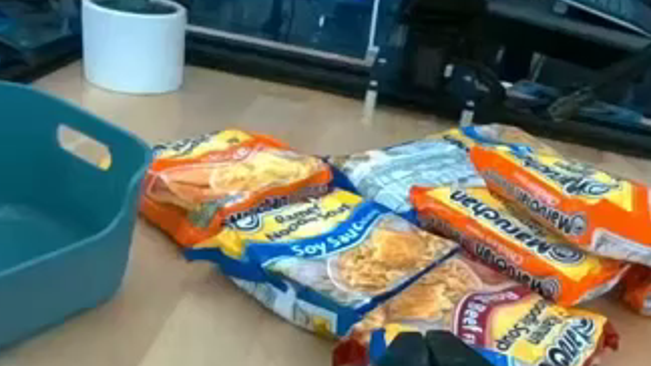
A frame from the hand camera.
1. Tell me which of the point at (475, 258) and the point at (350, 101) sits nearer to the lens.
The point at (475, 258).
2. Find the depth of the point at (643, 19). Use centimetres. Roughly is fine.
About 118 cm.
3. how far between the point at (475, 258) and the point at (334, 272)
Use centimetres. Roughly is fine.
About 10 cm.
